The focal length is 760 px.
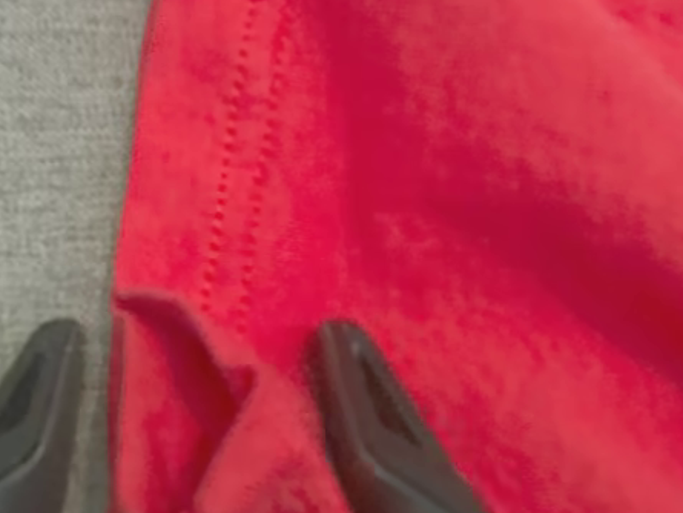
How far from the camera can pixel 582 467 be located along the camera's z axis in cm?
10.7

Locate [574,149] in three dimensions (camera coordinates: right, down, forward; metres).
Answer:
(0.031, -0.014, 0.110)

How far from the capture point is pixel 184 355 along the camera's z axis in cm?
9.4

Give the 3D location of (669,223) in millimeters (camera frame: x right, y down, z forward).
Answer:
(43, -4, 110)

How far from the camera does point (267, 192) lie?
0.351ft

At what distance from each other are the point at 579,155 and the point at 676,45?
0.166 feet

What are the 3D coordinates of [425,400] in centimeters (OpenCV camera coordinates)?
(1.1, 1.9, 10.5)

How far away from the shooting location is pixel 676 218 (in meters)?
0.110

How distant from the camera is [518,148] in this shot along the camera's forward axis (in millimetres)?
110

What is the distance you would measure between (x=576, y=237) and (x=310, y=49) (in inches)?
1.81

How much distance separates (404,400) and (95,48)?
0.222 feet

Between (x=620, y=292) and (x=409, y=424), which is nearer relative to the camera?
(x=409, y=424)

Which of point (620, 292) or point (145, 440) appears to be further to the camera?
point (620, 292)

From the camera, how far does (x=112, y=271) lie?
0.316 feet

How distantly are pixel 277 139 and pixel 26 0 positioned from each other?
43 mm

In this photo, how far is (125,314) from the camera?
0.093 metres

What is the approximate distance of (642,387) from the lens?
4.58 inches

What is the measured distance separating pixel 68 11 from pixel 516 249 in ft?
0.245

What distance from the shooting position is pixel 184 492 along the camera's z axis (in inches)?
3.39

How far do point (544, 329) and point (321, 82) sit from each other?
0.048 metres
